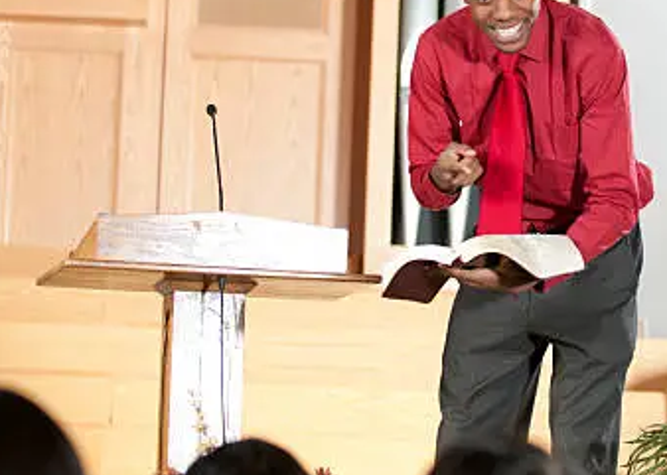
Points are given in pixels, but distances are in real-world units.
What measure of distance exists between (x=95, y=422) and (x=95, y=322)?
60cm

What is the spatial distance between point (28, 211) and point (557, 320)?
20.3 feet

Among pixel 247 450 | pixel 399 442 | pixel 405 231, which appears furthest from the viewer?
pixel 405 231

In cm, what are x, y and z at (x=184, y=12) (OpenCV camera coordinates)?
(-60, -91, 1260)

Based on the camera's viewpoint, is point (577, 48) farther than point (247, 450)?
Yes

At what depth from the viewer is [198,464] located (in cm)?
364

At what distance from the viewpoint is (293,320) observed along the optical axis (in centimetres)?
1068

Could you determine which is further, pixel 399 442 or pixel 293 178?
pixel 293 178

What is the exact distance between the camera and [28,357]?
1037 cm

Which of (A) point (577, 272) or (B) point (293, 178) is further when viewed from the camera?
(B) point (293, 178)

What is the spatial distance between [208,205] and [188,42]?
673 millimetres

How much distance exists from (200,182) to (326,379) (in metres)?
2.17

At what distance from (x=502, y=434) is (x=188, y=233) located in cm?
79

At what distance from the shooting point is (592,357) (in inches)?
253

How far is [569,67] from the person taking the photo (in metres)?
6.43

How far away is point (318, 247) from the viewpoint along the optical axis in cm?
681

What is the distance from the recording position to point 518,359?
645cm

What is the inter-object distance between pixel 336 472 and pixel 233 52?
3160mm

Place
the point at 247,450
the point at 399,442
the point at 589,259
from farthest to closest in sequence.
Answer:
1. the point at 399,442
2. the point at 589,259
3. the point at 247,450

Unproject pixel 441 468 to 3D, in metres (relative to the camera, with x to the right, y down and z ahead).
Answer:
(0.11, 0.23, 3.07)

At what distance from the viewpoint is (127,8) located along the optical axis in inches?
485

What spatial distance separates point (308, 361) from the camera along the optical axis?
10608mm

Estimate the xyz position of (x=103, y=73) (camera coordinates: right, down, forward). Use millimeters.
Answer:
(-920, -655, 12524)
